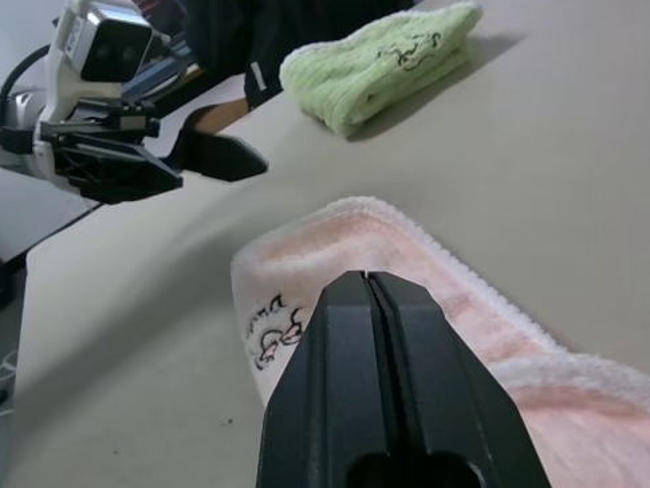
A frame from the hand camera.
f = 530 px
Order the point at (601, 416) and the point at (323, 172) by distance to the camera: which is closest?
The point at (601, 416).
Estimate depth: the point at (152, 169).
27.3 centimeters.
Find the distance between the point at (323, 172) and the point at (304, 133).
9.1 centimeters.
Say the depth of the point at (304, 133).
49.0 centimeters.
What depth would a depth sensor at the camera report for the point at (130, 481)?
24.9 centimeters.
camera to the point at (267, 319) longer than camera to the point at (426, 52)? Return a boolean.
False
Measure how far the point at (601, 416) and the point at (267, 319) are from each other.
16.7 centimeters.
